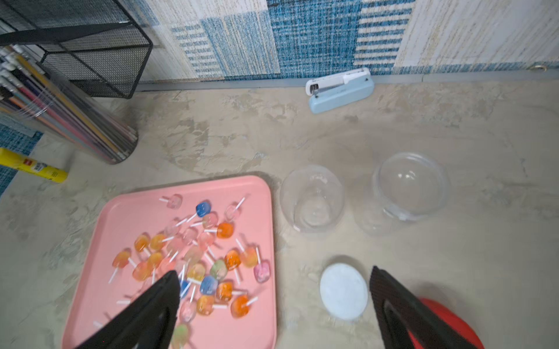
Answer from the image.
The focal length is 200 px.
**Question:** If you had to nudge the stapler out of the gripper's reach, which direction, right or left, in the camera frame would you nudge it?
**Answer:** right

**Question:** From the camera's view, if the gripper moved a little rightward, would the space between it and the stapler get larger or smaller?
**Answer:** smaller

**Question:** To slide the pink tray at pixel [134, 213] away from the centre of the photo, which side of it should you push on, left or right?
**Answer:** right

